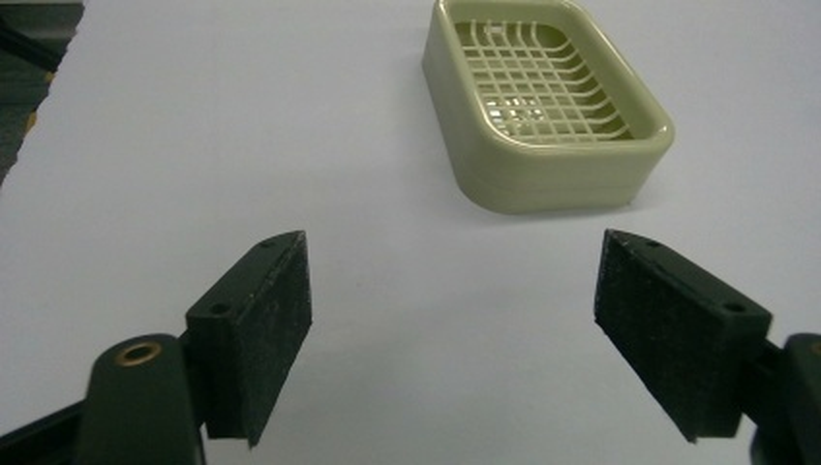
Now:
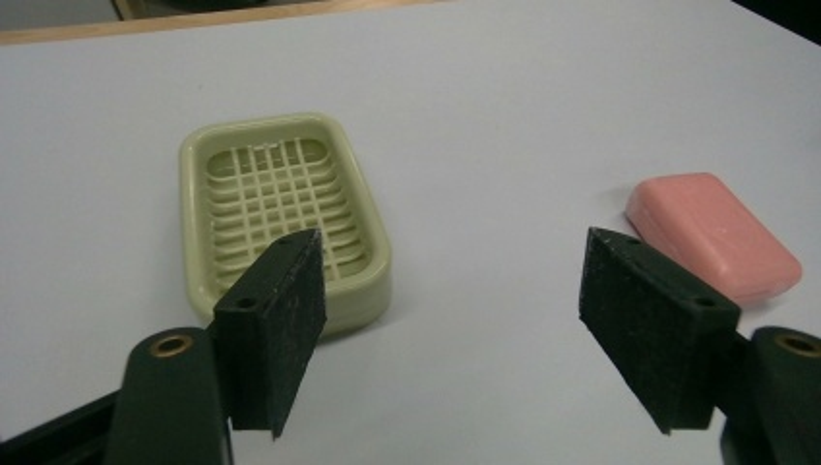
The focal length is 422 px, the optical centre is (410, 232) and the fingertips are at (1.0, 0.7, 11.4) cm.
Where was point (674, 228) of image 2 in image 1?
out of view
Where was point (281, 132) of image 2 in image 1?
[521, 12]
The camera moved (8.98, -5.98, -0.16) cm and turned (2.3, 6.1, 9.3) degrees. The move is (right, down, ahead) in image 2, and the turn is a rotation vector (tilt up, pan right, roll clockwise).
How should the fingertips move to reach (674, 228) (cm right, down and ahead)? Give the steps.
Same point in image 1: out of view, so can't triangulate
Depth ≈ 22.1 cm
Right of the camera = (x - centre x) * depth / focal length = (674 - 410) * 22.1 / 422 = 13.8 cm
Down from the camera = (y - centre y) * depth / focal length = (228 - 232) * 22.1 / 422 = -0.2 cm
From the fingertips = (right, down, depth) - fingertips = (13.8, -0.2, 22.1) - (1.0, 0.7, 11.4) = (12.8, -0.9, 10.7) cm
Is that point where the fingertips would close? no
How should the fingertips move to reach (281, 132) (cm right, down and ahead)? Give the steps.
Same point in image 1: (521, 12)
Lens distortion: small
With the camera's turn undone = (521, 12) rotated by (-2.3, -6.1, -9.3) degrees = (439, 26)
Parallax in x = 439 - 281 = 158 px
Pixels from centre = 439 - 410 = 29 px
Depth = (focal length * move right - pixels from centre * move ahead) / parallax = (422 * 8.98 - 29 * (-0.16)) / 158 = (3789.56 - (-4.64)) / 158 = 3794.2 / 158 = 24.0 cm
Right of the camera = (x - centre x) * depth / focal length = (281 - 410) * 24.0 / 422 = -7.3 cm
Down from the camera = (y - centre y) * depth / focal length = (132 - 232) * 24.0 / 422 = -5.7 cm
From the fingertips = (right, down, depth) - fingertips = (-7.3, -5.7, 24.0) - (1.0, 0.7, 11.4) = (-8.3, -6.4, 12.6) cm
Is that point where the fingertips would close? no
